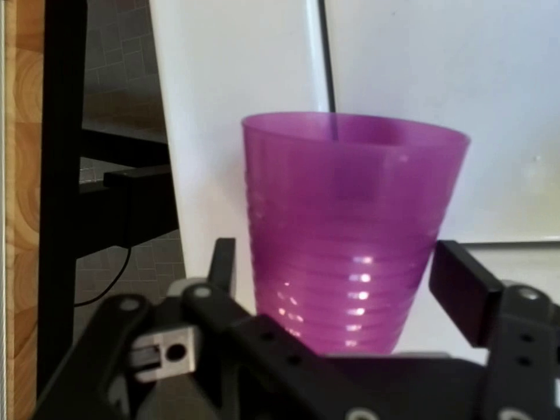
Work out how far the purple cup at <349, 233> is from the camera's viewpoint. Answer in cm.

13.4

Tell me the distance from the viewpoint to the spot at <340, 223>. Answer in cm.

13.3

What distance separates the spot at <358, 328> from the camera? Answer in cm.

15.1

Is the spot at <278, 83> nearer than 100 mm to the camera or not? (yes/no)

no

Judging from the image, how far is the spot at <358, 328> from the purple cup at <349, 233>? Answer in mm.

38

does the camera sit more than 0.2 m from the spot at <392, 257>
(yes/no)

no

